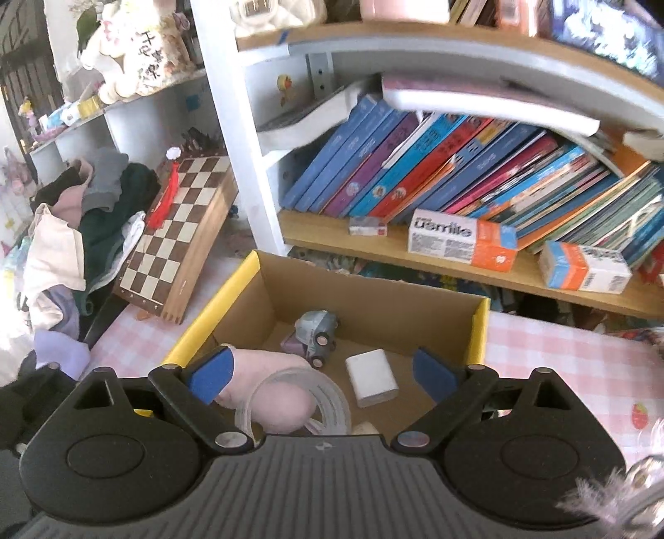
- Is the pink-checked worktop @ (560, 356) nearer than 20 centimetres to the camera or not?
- nope
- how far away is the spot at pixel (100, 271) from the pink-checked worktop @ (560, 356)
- about 68.9 centimetres
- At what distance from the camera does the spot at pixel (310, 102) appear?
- about 53.1 centimetres
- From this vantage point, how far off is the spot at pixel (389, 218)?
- about 42.5 centimetres
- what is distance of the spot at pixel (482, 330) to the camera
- about 21.6 centimetres
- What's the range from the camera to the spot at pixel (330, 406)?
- about 24.2 centimetres
